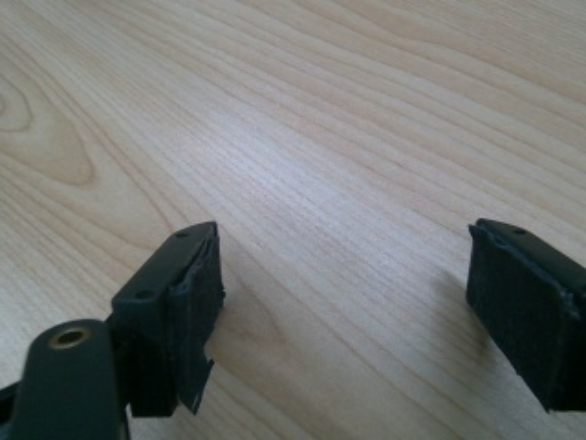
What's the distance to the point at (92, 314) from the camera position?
107 millimeters

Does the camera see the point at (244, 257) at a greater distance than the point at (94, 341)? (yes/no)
yes

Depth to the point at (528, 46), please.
156 millimeters

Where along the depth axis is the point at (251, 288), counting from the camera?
108 millimeters

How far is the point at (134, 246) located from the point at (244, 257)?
32 millimeters

